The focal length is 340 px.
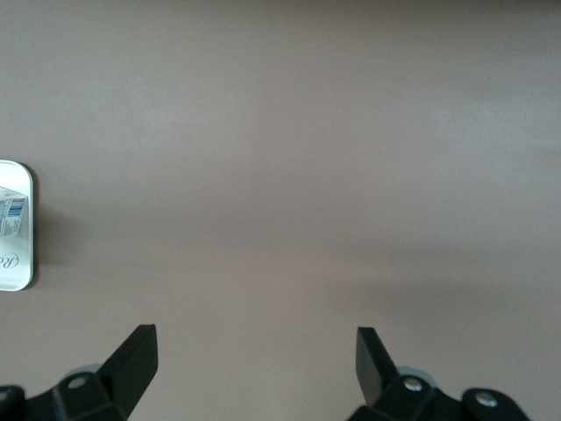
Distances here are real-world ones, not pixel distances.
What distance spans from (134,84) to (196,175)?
0.567 feet

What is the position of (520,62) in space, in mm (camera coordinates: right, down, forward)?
(372, -233, 526)

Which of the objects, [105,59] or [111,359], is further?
[105,59]

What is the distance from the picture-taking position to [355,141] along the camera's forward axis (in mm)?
545

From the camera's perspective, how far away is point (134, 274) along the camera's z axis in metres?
0.578

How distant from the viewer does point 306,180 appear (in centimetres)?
55.4

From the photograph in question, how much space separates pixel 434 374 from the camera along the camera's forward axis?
0.598 meters

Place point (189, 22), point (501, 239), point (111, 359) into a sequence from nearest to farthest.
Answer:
1. point (111, 359)
2. point (189, 22)
3. point (501, 239)

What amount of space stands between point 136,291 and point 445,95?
606 millimetres

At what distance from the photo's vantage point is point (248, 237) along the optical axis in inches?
22.33

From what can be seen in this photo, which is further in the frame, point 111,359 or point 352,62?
point 352,62

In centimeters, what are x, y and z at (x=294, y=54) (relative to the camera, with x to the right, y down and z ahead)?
(1.8, -24.5, 52.7)

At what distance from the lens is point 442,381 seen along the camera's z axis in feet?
1.968

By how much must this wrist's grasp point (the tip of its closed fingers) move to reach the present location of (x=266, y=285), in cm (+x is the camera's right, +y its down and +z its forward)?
(-1.6, 6.6, 41.5)

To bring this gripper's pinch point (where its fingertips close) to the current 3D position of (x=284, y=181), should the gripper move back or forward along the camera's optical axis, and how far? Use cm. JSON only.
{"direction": "forward", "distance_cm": 39.0}

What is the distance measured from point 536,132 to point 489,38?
16.7 centimetres

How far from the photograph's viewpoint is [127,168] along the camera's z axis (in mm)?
553

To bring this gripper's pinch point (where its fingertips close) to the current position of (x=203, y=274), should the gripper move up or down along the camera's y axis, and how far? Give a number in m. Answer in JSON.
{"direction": "down", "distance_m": 0.046}

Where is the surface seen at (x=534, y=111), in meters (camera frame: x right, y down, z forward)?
(0.401, -0.160, 0.536)

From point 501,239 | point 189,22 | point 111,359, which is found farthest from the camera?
point 501,239

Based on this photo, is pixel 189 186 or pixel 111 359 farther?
pixel 189 186

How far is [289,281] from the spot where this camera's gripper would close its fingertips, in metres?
0.419

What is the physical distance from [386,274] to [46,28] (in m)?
0.671

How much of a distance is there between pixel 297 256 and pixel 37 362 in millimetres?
504

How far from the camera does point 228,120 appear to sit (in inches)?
21.32

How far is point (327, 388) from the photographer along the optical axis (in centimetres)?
60.4

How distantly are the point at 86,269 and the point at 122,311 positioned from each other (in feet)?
0.311
